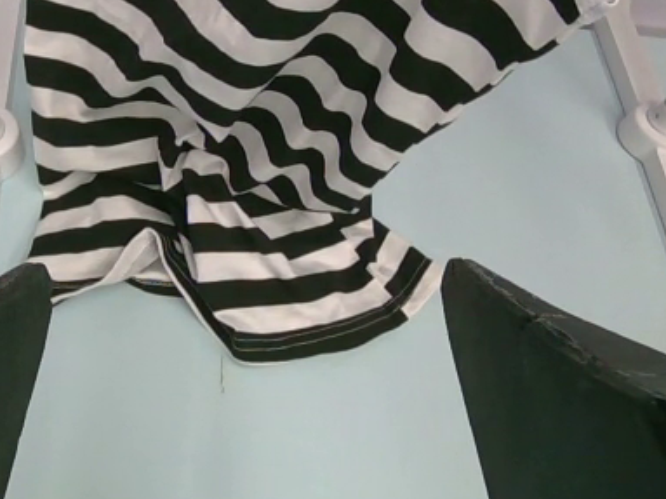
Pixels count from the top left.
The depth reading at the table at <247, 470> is 16 in.
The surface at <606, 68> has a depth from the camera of 27 in.
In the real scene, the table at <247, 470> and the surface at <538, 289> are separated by 10 in, point to point.
